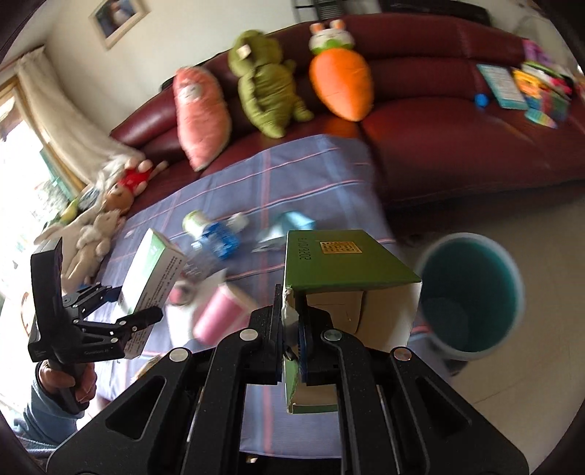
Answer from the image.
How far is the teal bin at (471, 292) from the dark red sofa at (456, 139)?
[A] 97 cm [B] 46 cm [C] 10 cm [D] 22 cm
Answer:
B
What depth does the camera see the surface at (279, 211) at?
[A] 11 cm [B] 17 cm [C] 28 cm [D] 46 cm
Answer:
D
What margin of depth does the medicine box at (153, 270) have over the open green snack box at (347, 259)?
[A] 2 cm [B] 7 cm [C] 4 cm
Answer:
B
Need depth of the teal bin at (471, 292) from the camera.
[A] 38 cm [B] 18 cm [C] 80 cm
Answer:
A
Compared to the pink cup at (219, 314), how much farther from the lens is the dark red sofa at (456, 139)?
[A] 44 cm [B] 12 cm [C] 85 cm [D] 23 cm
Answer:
D
